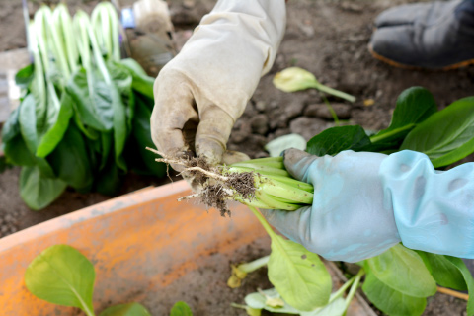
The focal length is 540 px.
Measured from the camera, is the surface at [374, 214] farther than the green leaf at [120, 112]? Reply YES or NO. -> NO
I need to know: is the surface at [310, 123] nearer the camera than the surface at [238, 254] is? Reply YES or NO. -> NO
What's the camera's distance to the surface at [337, 119]? -> 0.925 metres
Find the distance between the green leaf at [120, 112] and the surface at [238, 254]. -> 0.246 metres
How far apart, point to point, are the surface at [337, 119] and the surface at [310, 123]? -> 0.047 metres
